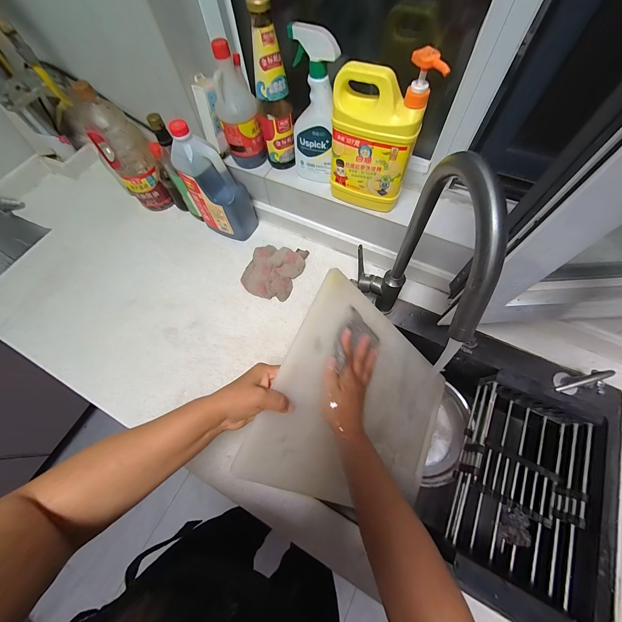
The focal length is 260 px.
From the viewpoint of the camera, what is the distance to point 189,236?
725 millimetres

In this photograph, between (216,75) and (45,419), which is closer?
(216,75)

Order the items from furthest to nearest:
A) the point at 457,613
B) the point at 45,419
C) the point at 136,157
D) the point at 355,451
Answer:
the point at 45,419 > the point at 136,157 > the point at 355,451 > the point at 457,613

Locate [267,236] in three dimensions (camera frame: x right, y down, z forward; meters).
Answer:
(-0.117, -0.204, 0.717)

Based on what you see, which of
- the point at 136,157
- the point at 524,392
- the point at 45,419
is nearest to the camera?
the point at 524,392

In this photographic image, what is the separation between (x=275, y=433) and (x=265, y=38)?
61.7 centimetres

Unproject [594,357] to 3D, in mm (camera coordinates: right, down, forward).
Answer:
(587, 97, 545)

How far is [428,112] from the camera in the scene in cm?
56.3

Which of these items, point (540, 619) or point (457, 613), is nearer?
point (457, 613)

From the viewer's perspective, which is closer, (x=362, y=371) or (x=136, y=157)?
(x=362, y=371)

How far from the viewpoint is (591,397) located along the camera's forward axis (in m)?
0.514

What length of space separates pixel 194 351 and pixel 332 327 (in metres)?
0.339

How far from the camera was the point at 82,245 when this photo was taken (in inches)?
30.05

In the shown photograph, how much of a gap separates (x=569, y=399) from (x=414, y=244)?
456 millimetres

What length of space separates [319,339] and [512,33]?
476mm

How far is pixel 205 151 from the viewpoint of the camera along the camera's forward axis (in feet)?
1.750

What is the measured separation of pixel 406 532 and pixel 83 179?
49.26 inches

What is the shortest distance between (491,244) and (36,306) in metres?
0.976

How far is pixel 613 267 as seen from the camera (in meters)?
0.334

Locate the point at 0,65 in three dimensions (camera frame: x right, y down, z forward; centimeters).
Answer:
(-82.7, -65.5, 70.1)

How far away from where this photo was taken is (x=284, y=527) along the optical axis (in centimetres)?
45.4

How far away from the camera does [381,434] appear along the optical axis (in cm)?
49.4

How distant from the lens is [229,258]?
26.86 inches
